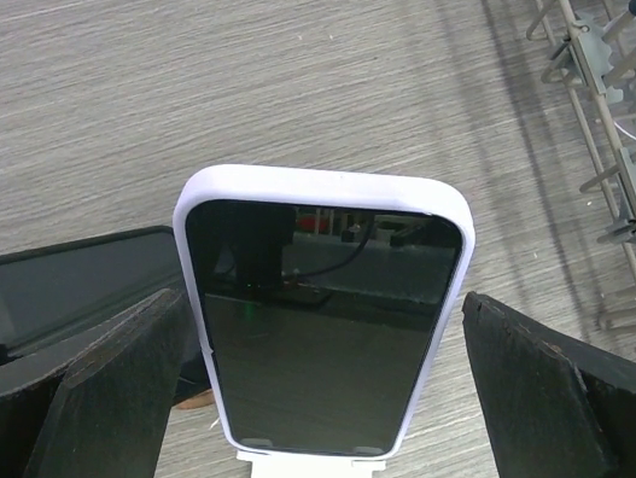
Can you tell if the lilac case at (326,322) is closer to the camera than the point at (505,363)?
Nope.
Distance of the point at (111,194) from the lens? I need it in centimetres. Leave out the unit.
30.0
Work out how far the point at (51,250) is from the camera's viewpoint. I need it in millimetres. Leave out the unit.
183
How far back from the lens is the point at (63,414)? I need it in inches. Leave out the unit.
3.2
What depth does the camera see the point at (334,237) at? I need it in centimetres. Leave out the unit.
11.6
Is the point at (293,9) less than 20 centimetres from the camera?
Nope.
